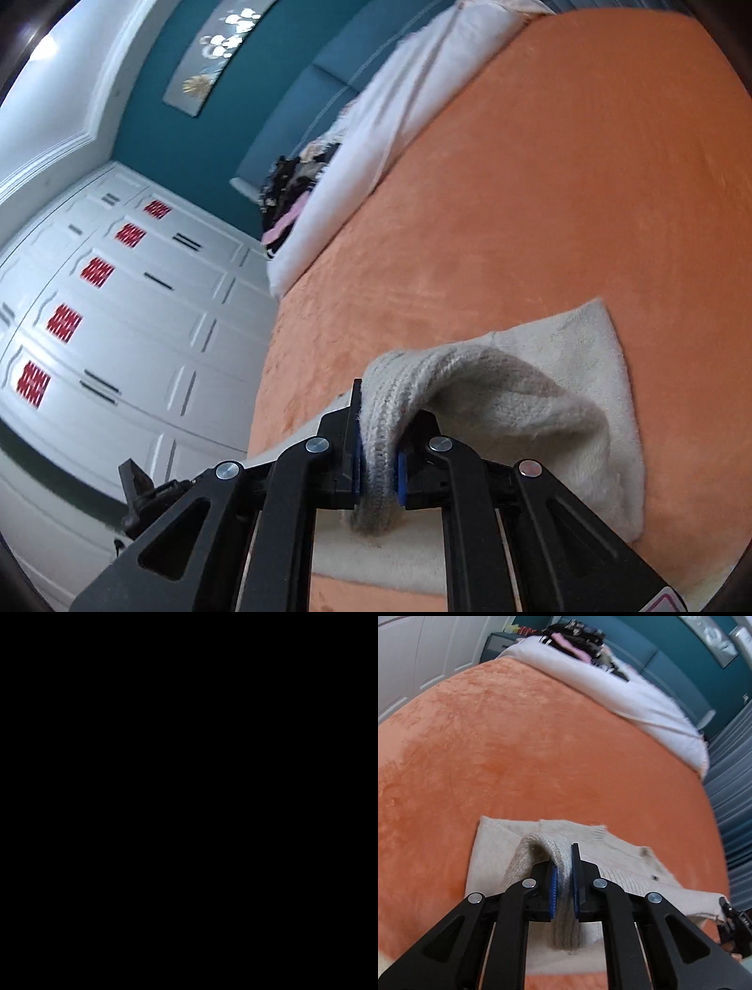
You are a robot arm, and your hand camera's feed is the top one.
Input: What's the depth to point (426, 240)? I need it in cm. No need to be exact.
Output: 47
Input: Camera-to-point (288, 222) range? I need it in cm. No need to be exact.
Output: 108
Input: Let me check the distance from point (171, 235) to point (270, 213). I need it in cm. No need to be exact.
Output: 106
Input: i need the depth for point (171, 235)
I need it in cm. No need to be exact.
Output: 170
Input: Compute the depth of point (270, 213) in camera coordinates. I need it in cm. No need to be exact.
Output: 132
